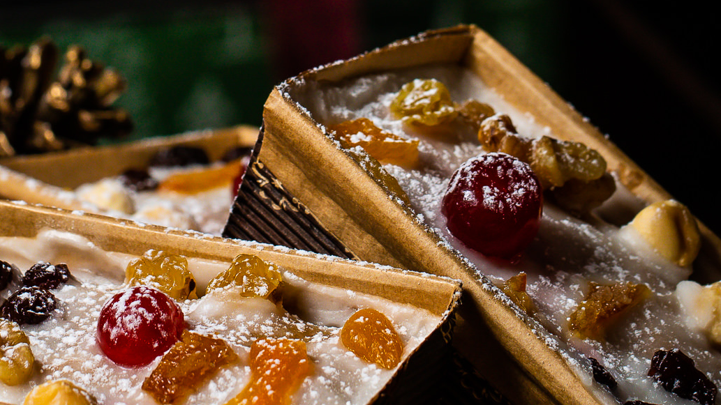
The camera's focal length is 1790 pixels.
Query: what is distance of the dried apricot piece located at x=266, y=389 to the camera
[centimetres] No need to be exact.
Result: Roughly 36 centimetres.
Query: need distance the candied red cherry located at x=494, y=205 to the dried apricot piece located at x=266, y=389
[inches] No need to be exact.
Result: Roughly 3 inches.
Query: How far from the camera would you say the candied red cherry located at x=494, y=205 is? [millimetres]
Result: Roughly 397 millimetres.
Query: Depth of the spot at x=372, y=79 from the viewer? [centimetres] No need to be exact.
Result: Roughly 44 centimetres.
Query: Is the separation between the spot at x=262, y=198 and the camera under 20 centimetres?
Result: No.
